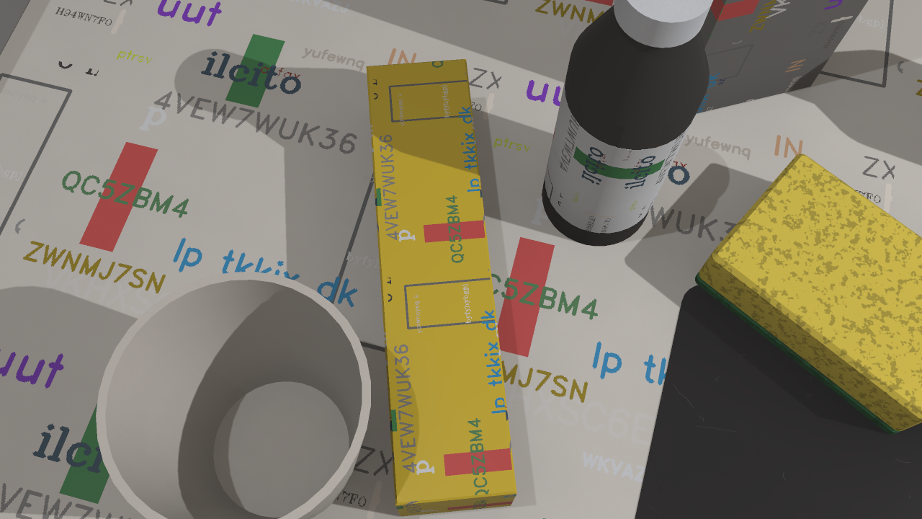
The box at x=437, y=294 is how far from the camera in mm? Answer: 360 mm.
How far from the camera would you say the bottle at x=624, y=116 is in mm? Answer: 311 mm.
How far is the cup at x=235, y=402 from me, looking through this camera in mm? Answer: 377 mm.
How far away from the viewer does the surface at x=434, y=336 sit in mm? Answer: 353 mm.
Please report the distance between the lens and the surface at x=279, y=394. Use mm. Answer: 379 mm.
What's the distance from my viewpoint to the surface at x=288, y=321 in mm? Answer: 329 mm.
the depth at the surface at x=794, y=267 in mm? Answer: 373 mm.
